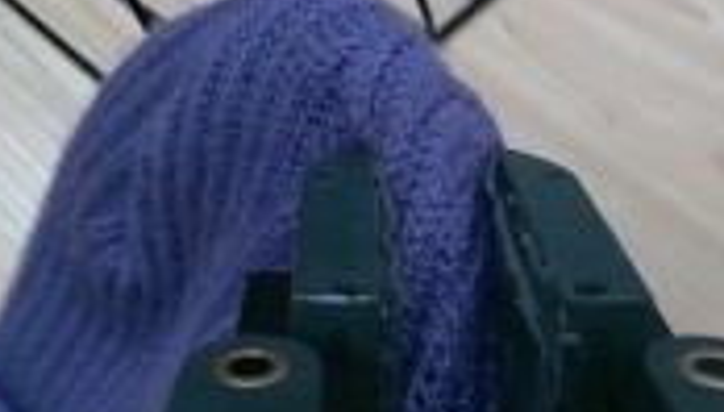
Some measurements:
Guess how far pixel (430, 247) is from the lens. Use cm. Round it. approx. 10 centimetres
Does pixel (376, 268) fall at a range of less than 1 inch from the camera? no
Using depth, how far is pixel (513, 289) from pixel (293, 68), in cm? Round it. approx. 5 centimetres
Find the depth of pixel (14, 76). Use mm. approx. 335 millimetres
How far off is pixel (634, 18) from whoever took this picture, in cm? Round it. approx. 33 centimetres
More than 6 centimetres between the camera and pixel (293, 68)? yes
